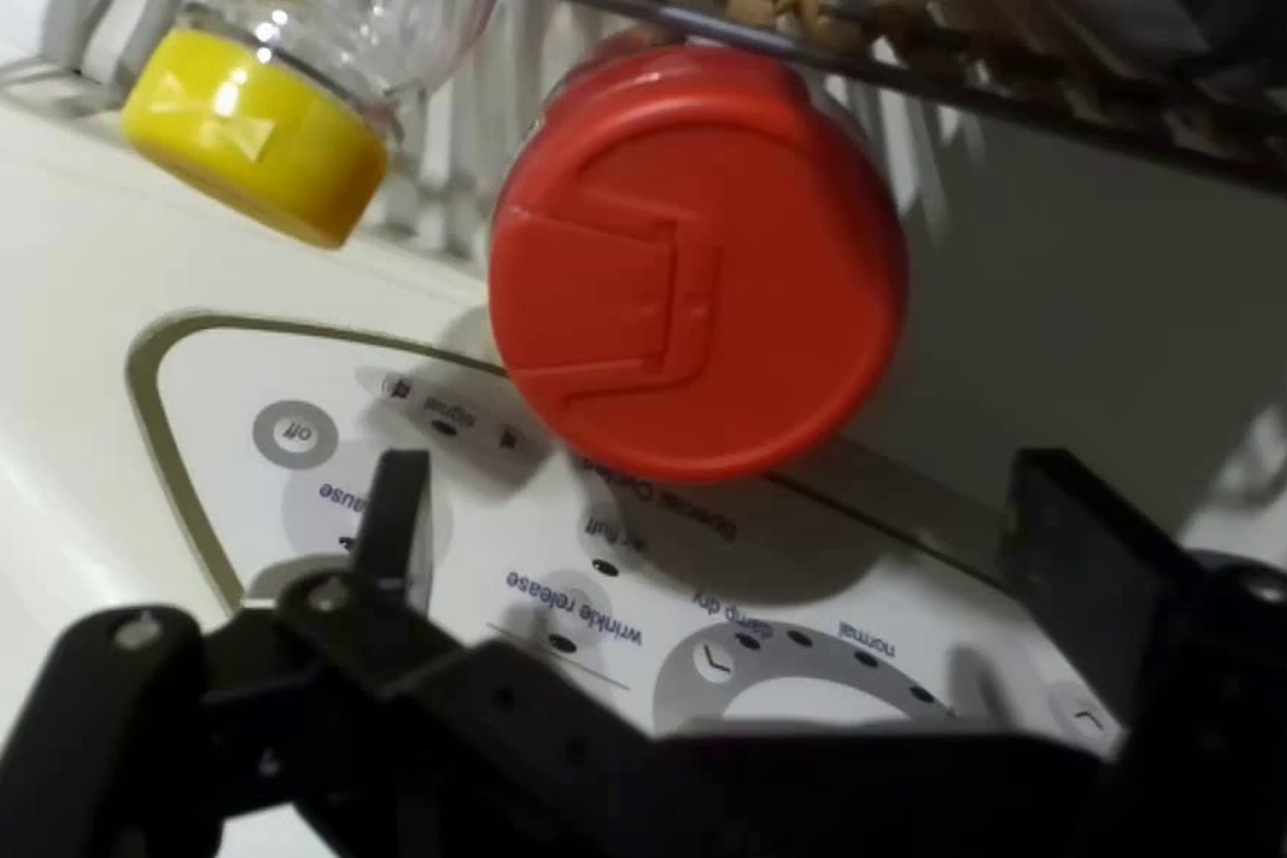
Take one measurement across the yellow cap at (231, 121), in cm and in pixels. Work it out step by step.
Physical size ≈ 3.3 cm
Edges: (143, 74), (371, 197)
Size in pixels = √((371 − 143)² + (197 − 74)²) = 259 px
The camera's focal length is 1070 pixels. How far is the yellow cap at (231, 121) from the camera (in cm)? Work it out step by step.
Distance = focal length × physical size ÷ size in pixels = 1070 × 3.3 ÷ 259 = 13.6 cm
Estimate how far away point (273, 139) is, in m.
0.14
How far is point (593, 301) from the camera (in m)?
0.16
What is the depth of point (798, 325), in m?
0.16
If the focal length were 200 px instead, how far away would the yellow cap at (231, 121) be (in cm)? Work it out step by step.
Distance = focal length × physical size ÷ size in pixels = 200 × 3.3 ÷ 259 = 2.5 cm
